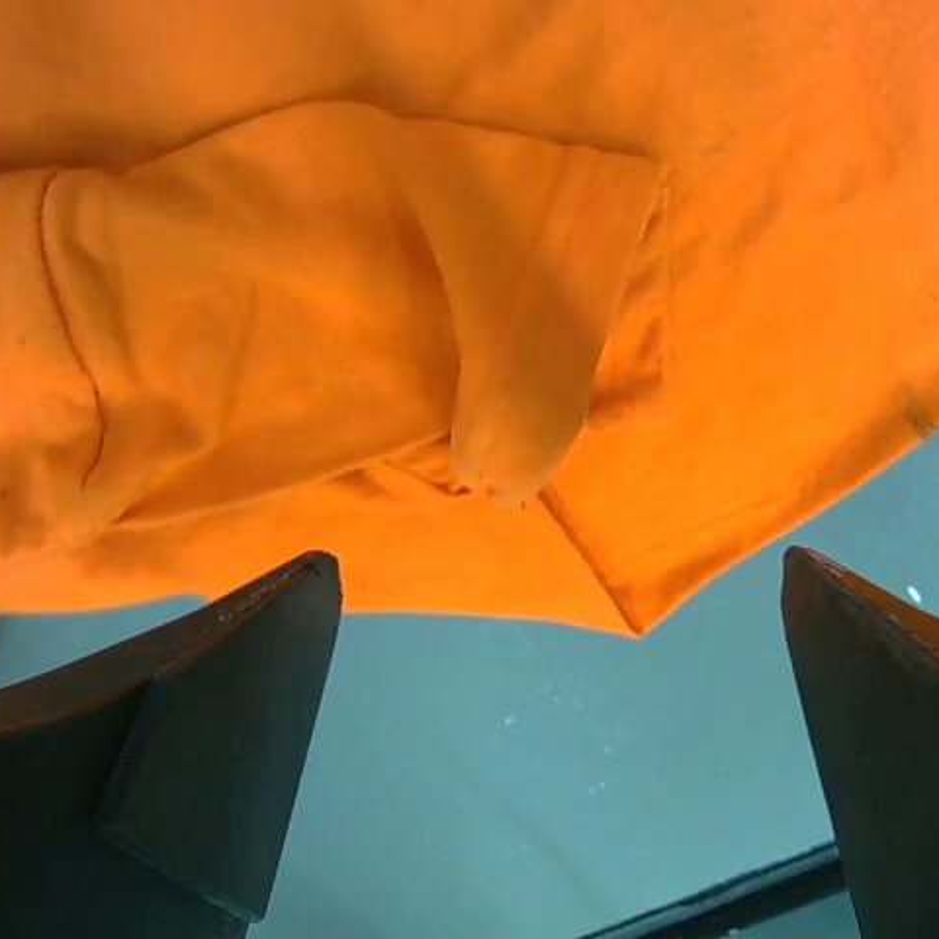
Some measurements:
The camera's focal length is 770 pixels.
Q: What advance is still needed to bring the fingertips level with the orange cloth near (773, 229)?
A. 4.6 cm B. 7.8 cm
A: B
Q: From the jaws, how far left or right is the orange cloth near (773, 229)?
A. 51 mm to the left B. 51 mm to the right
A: B
